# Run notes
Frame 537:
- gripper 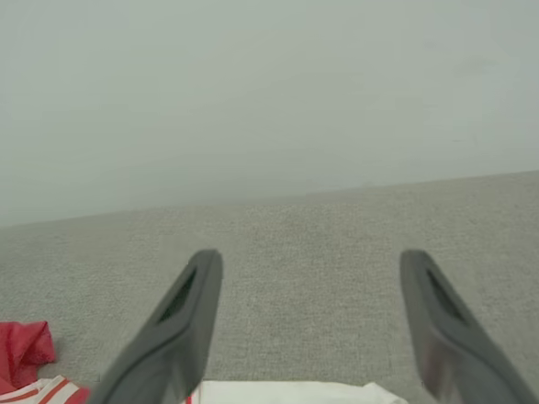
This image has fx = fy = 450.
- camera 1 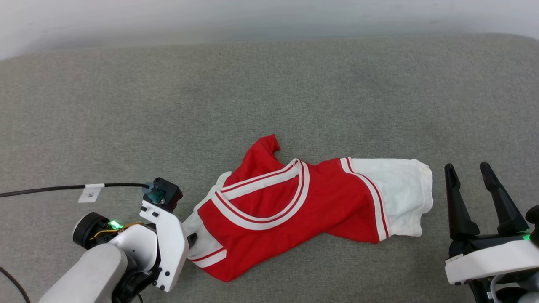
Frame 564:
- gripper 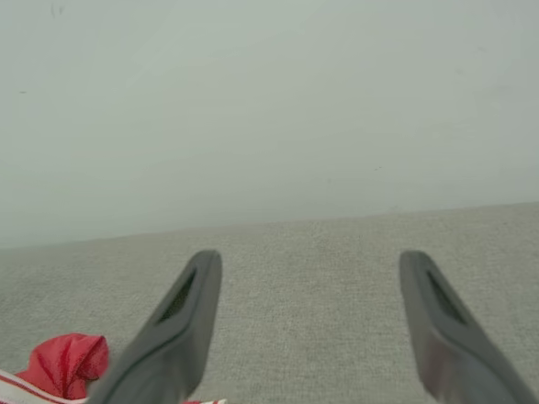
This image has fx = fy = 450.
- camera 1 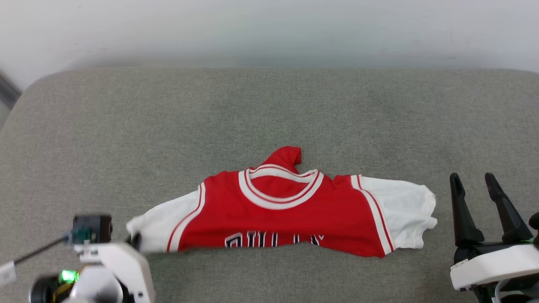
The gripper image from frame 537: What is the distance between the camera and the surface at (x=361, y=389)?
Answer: 23.8 cm
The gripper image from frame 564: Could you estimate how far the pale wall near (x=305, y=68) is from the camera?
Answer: 59.0 cm
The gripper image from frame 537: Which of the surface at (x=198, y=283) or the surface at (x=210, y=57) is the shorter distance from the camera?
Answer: the surface at (x=198, y=283)
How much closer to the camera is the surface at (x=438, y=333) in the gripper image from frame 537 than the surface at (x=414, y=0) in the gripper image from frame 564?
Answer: 44.9 cm
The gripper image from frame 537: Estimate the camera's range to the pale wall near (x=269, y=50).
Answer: 58.0 cm
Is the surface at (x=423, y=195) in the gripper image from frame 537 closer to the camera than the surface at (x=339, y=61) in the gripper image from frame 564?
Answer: yes
